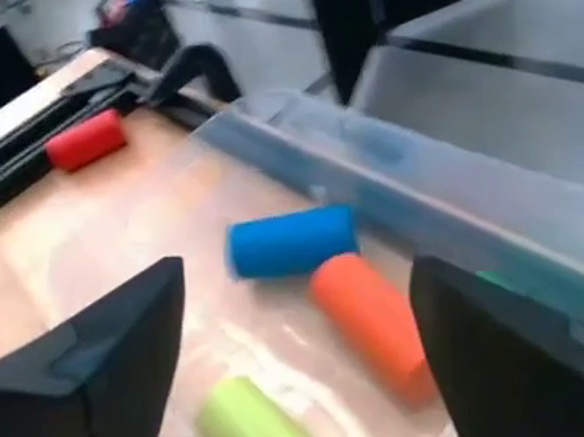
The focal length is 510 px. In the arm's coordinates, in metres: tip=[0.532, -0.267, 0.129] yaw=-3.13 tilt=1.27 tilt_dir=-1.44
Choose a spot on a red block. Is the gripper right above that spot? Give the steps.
Red block: pixel (88, 140)
Spot straight below the gripper: below the image
Error right in the image ~ -0.178 m
Error up in the image ~ 0.272 m
Image right, in the arm's axes = (cos(yaw), sin(yaw)) = (cos(-3.13), sin(-3.13)) = (-1.000, -0.012)
Image up, in the arm's axes = (-sin(yaw), cos(yaw)) = (0.012, -1.000)
Move = error right * image right + error up * image up = -0.178 * (-1.000, -0.012) + 0.272 * (0.012, -1.000) = (0.181, -0.270) m
Target = tip + move = (0.532, -0.267) + (0.181, -0.270) = (0.713, -0.537) m
Distance to move = sqrt(0.181**2 + (-0.270)**2) = 0.325 m
Lined up (within 0.02 m)? 0.325 >= 0.02, so no
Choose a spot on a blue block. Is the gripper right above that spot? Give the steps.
Blue block: pixel (288, 240)
Spot straight below the gripper: below the image
Error right in the image ~ -0.023 m
Error up in the image ~ 0.107 m
Image right, in the arm's axes = (cos(yaw), sin(yaw)) = (cos(-3.13), sin(-3.13)) = (-1.000, -0.012)
Image up, in the arm's axes = (-sin(yaw), cos(yaw)) = (0.012, -1.000)
Move = error right * image right + error up * image up = -0.023 * (-1.000, -0.012) + 0.107 * (0.012, -1.000) = (0.024, -0.107) m
Target = tip + move = (0.532, -0.267) + (0.024, -0.107) = (0.556, -0.374) m
Distance to move = sqrt(0.024**2 + (-0.107)**2) = 0.110 m
Lined up (within 0.02 m)? 0.110 >= 0.02, so no
